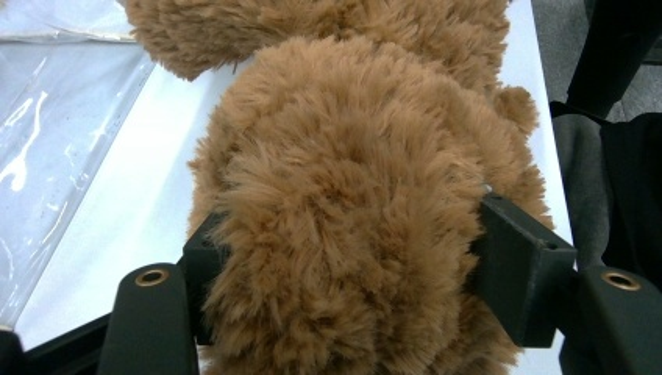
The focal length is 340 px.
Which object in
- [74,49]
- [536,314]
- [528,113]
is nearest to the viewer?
[536,314]

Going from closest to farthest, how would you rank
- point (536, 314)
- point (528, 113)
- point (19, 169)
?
point (536, 314) → point (528, 113) → point (19, 169)

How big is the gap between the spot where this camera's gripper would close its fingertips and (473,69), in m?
0.070

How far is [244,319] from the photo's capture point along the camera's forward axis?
0.066 meters

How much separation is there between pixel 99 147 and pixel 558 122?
1.359 feet

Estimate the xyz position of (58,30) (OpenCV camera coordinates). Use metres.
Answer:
(-0.249, -0.144, 0.307)

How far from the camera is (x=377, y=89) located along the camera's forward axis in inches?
3.33

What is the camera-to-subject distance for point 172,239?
0.669ft

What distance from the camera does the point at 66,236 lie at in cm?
21.2

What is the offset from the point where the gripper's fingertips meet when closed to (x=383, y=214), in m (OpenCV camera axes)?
(0.002, -0.001, -0.039)

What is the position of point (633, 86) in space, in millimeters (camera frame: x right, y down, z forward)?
(891, -298, 993)

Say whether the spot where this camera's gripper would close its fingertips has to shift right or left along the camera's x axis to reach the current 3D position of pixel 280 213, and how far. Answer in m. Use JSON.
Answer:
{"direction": "left", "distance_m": 0.020}

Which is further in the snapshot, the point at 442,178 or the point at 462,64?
the point at 462,64

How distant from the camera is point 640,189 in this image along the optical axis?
26.0 centimetres

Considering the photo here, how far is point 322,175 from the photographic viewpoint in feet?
0.245

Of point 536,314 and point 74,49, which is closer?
point 536,314

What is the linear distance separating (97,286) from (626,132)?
1.422 ft

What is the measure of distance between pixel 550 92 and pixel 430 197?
1.169 metres

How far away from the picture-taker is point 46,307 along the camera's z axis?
193mm

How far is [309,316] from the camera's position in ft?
0.219

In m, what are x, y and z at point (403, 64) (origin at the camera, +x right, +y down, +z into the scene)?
(0.020, -0.033, 0.092)

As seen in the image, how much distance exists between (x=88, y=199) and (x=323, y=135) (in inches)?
8.55

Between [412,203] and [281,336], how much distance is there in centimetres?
3.9

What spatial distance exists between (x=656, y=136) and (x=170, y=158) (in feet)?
1.286

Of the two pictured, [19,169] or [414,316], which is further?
[19,169]

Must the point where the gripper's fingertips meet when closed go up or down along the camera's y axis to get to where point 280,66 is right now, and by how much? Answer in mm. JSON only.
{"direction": "up", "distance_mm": 40}

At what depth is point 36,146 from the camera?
24.9 centimetres
